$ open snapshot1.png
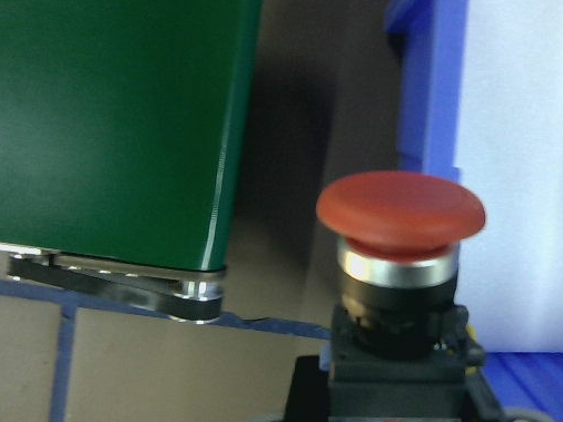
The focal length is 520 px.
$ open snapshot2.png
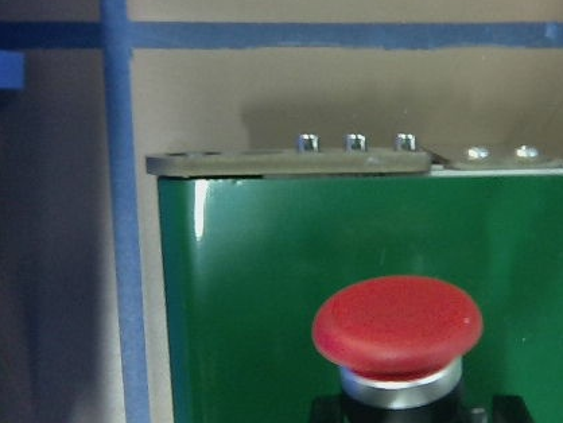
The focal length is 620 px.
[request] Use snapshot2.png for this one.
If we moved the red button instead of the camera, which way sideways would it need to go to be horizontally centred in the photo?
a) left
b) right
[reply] a)
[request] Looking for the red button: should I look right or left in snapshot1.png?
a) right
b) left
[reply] a)
